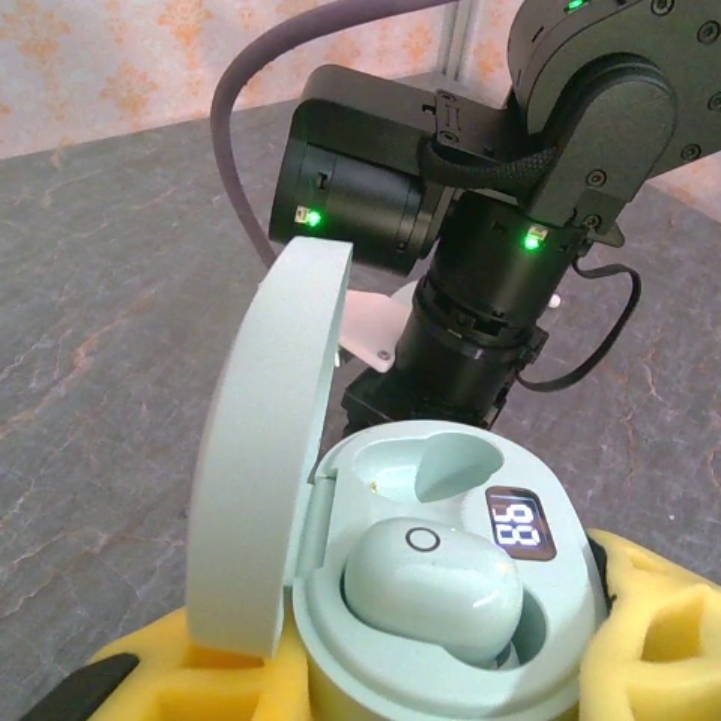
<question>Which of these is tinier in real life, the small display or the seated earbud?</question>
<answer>small display</answer>
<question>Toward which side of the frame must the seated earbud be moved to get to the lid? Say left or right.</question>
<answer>left</answer>
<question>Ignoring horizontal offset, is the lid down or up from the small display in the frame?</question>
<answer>up</answer>
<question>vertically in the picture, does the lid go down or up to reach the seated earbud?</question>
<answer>down</answer>
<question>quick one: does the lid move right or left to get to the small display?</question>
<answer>right</answer>
